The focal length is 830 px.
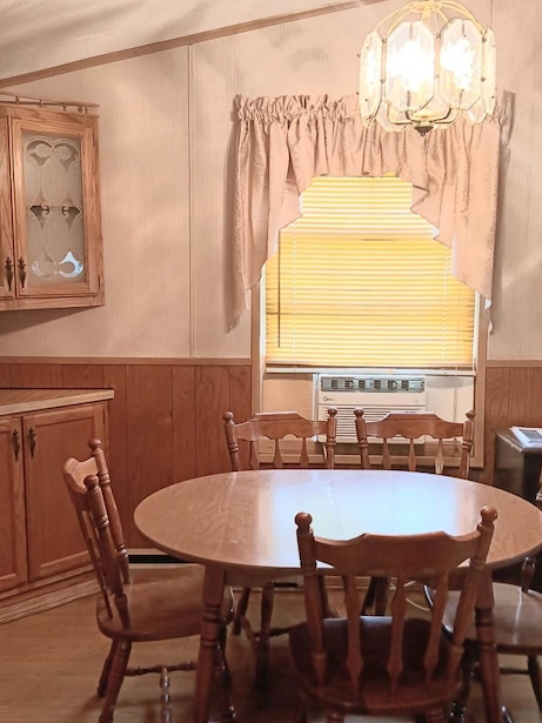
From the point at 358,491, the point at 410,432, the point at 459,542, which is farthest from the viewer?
the point at 410,432

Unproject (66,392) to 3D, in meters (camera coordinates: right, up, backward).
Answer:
(-0.90, -0.14, -3.65)

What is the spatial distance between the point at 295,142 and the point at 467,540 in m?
2.17

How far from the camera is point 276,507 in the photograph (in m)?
2.55

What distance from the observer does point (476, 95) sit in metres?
2.11

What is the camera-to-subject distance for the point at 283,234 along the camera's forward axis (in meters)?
3.75

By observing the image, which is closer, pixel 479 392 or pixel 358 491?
pixel 358 491

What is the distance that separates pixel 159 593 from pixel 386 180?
6.76 feet

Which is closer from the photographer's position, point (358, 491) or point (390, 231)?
point (358, 491)

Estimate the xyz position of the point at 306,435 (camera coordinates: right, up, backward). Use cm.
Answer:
(14, -29, -319)

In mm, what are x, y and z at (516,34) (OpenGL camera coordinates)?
(1044, 1389, -3559)

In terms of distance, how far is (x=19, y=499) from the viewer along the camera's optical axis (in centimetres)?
339

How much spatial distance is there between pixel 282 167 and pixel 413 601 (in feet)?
6.49

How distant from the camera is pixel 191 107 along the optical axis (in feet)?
12.0

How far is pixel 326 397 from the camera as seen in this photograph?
12.3ft

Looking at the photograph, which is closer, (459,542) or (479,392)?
(459,542)

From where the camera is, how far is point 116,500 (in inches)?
153

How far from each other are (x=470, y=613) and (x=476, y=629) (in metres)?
0.26

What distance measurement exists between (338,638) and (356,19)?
2603 millimetres

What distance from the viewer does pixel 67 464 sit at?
243 cm

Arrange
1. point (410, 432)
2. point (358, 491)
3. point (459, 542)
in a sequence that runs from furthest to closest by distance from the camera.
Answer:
point (410, 432), point (358, 491), point (459, 542)

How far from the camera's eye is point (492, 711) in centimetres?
223

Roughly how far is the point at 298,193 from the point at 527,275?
42.3 inches
